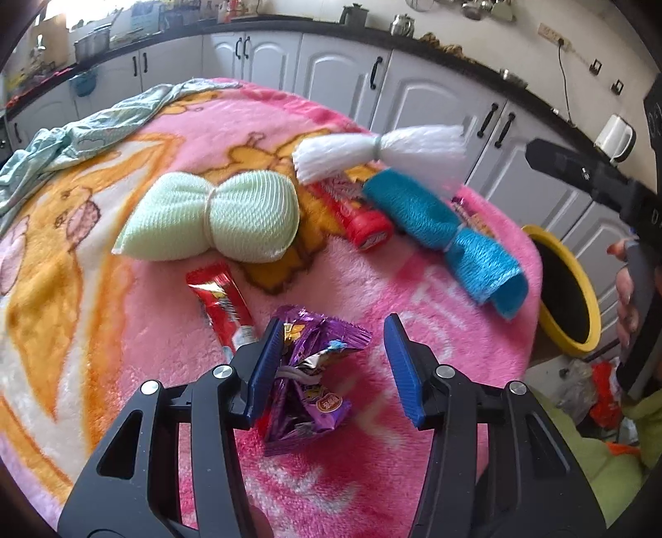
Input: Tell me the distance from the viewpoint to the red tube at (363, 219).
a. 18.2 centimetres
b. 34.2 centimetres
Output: a
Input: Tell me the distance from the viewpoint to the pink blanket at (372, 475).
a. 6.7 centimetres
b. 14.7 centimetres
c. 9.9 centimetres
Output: c
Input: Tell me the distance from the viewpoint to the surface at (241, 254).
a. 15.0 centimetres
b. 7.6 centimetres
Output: a
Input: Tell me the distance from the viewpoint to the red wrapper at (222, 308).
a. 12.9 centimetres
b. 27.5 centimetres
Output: a
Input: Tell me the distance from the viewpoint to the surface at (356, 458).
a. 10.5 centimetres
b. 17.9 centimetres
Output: a
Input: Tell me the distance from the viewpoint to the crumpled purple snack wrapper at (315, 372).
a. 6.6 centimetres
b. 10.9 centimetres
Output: b
